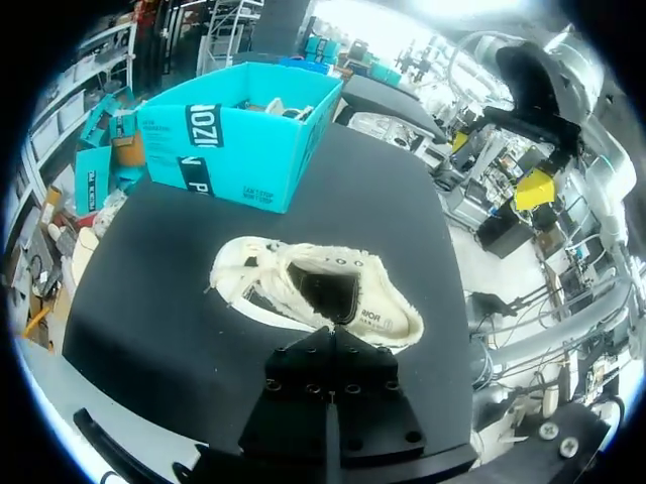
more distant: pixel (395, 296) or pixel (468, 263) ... pixel (468, 263)
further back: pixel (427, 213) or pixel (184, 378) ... pixel (427, 213)
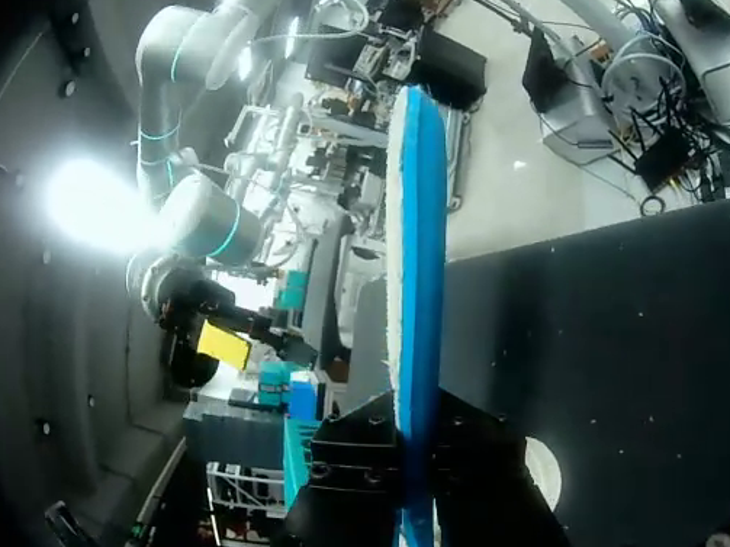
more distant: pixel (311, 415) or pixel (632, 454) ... pixel (311, 415)
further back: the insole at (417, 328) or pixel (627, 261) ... pixel (627, 261)
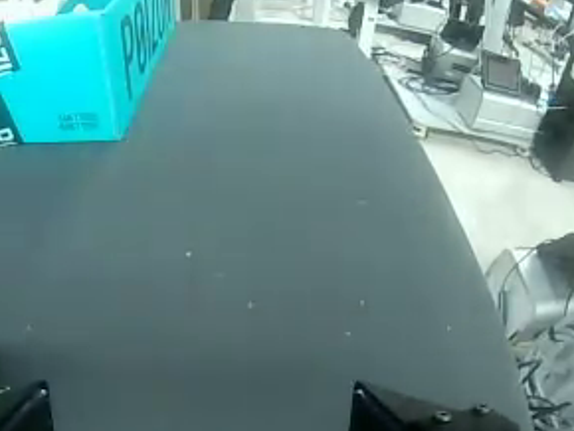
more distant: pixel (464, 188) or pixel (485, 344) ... pixel (464, 188)
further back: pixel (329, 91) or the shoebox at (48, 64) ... pixel (329, 91)
